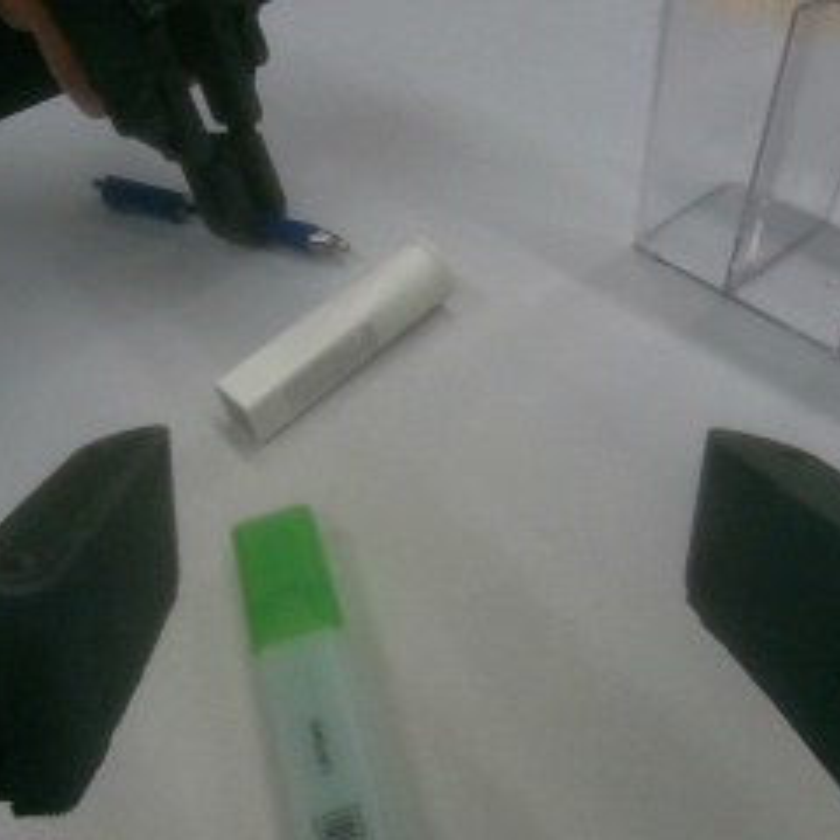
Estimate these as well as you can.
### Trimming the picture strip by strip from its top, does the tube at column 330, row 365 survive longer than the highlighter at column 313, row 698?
no

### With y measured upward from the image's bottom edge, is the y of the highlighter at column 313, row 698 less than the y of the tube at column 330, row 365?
yes

